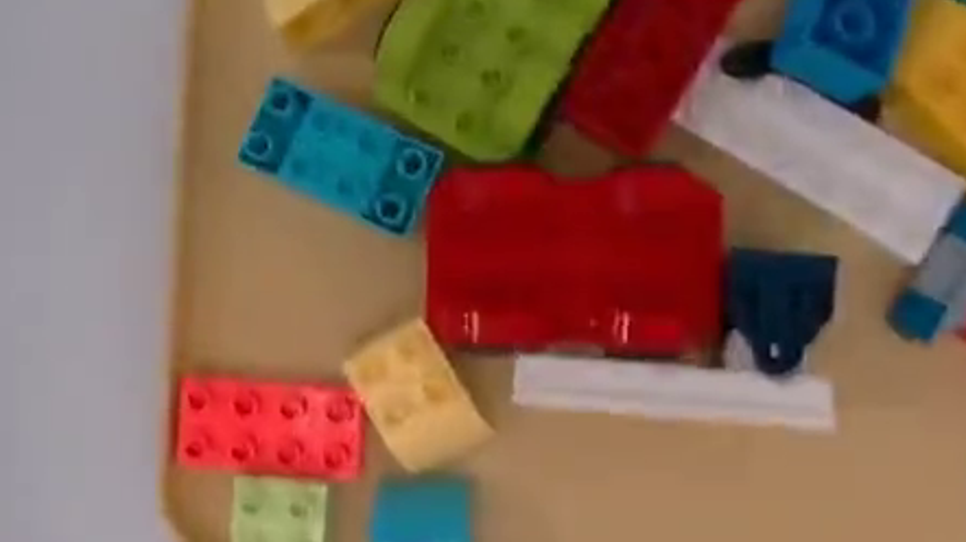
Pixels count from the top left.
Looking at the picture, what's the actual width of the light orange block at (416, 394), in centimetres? approx. 3.3 cm
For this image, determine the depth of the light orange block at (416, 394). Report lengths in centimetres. approx. 28.6 cm
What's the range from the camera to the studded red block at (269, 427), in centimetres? approx. 29.4 cm
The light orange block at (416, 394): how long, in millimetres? approx. 50 mm
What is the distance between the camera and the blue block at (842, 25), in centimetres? approx. 26.3 cm
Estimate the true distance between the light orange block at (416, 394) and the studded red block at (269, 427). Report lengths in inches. approx. 2.1 in
